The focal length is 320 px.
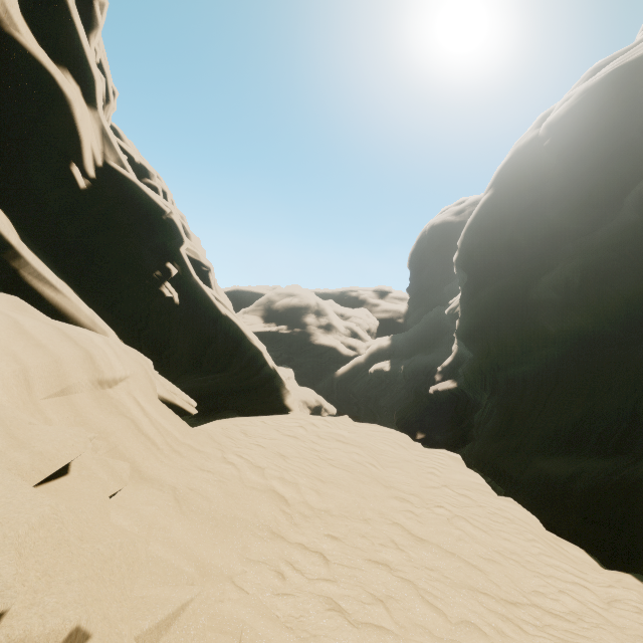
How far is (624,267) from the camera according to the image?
18109 mm

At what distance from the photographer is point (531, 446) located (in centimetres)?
2100

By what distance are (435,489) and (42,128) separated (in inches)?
560

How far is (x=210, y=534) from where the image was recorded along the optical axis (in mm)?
4508

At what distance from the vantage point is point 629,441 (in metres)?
16.2

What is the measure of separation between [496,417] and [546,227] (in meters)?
15.8

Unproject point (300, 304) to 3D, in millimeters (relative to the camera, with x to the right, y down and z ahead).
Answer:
(-4600, -3703, 71812)

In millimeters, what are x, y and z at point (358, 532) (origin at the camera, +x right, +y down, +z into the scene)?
(626, 3610, 5488)

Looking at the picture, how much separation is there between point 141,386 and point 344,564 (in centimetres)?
512

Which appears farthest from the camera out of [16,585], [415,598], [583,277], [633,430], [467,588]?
[583,277]

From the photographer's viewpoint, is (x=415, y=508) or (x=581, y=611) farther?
(x=415, y=508)

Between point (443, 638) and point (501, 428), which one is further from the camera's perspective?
point (501, 428)

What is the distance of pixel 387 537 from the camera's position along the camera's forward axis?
5.57m

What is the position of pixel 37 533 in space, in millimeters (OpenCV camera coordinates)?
(-1366, 1022, 1547)

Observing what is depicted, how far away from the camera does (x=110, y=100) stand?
13969 millimetres

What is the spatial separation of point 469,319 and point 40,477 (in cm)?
3425

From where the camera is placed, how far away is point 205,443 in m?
6.71

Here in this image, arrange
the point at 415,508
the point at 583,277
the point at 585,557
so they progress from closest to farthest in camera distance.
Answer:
the point at 415,508, the point at 585,557, the point at 583,277

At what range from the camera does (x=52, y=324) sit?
6234mm

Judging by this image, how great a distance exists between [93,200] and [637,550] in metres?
24.6

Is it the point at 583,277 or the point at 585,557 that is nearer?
the point at 585,557

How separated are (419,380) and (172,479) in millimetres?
46928

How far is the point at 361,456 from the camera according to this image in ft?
28.5
